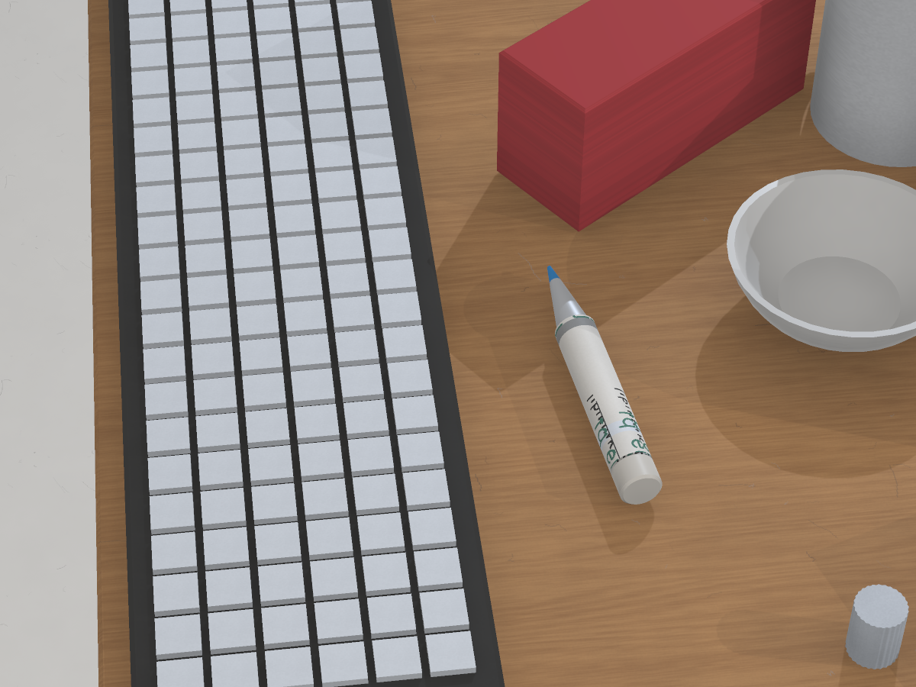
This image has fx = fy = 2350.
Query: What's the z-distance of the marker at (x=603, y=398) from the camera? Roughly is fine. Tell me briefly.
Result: About 911 millimetres.
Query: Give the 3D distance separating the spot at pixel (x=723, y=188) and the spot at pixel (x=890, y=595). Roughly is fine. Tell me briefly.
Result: ~244 millimetres
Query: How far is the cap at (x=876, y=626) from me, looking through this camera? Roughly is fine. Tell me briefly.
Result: Maybe 825 millimetres.
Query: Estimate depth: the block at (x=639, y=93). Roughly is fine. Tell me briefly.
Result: It's about 969 millimetres away.
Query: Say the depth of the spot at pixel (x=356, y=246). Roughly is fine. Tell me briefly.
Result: 968 millimetres from the camera.
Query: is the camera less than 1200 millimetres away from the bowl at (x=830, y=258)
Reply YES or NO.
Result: YES.
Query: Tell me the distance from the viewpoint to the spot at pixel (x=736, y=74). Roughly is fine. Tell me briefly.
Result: 1014 millimetres, roughly.
